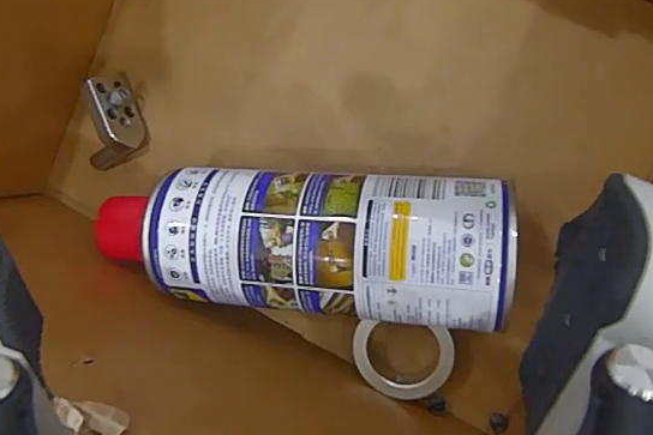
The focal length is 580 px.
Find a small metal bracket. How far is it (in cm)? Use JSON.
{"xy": [111, 97], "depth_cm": 29.9}
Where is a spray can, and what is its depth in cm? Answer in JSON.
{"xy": [371, 247], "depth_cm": 22.7}
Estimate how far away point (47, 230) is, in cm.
29.3
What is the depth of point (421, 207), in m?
0.23
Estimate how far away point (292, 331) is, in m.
0.31
